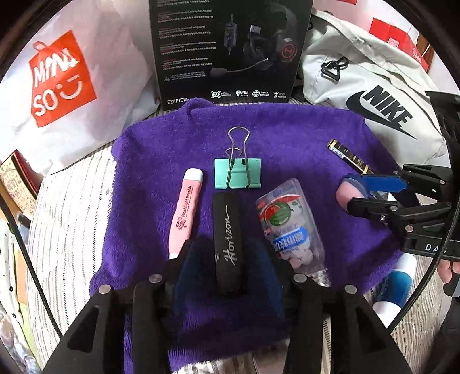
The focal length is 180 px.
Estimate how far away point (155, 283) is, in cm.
7.1
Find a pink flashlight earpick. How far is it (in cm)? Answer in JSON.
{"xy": [185, 214], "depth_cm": 13.3}
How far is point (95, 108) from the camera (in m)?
0.129
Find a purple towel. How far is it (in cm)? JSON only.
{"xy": [287, 135], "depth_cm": 20.3}
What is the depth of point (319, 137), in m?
0.208
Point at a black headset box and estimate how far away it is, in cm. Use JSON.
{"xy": [230, 49], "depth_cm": 16.7}
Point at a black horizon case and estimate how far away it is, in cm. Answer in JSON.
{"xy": [228, 240], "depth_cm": 12.5}
